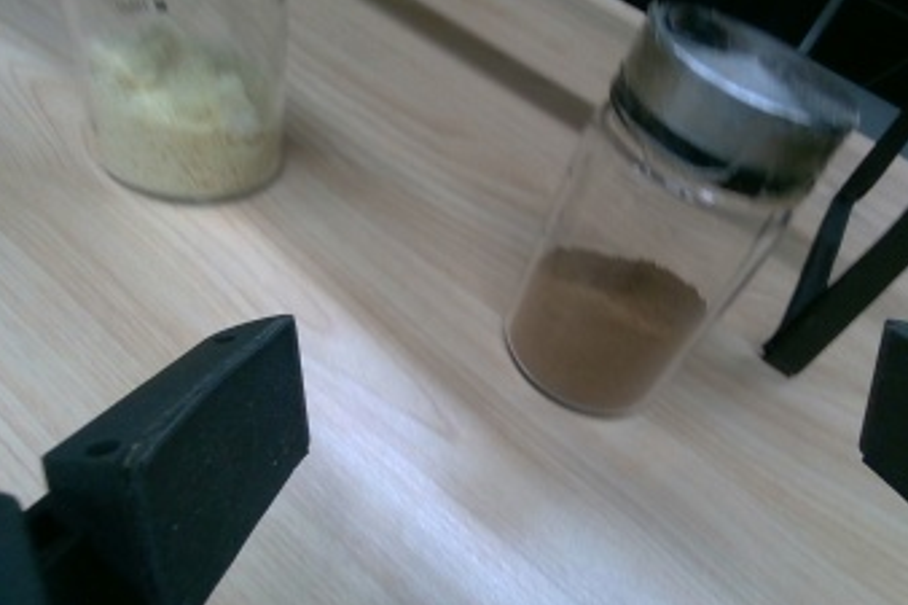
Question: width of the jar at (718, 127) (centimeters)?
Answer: 5.4

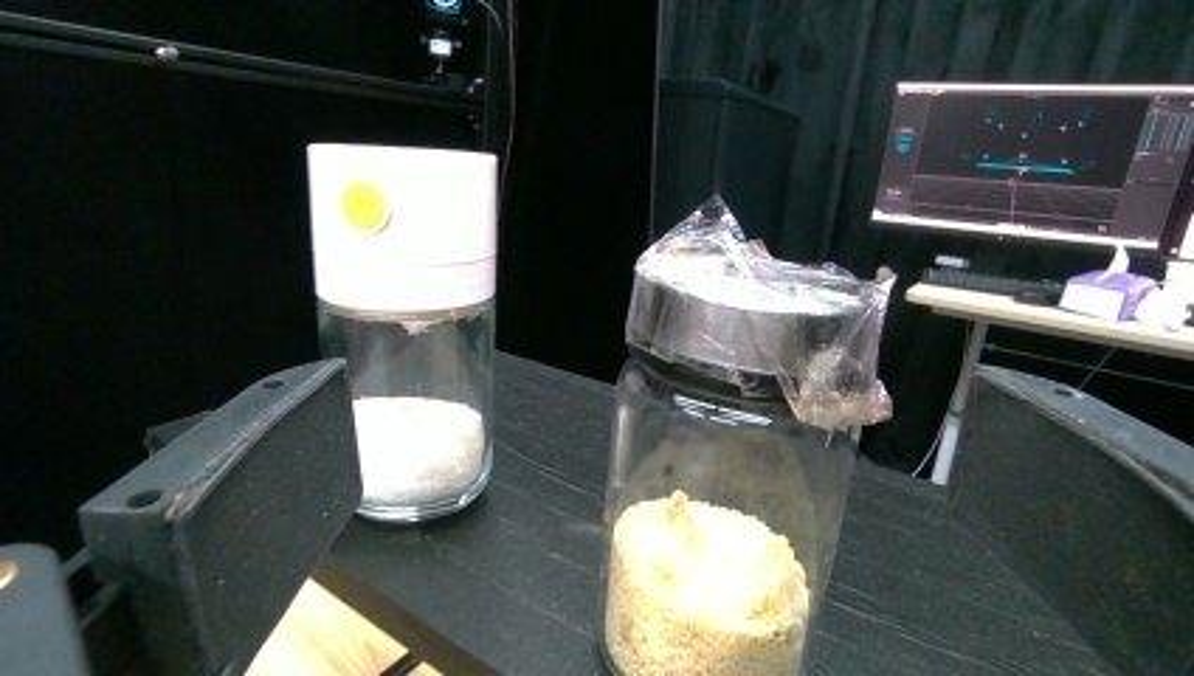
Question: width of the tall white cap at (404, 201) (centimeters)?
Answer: 5.5

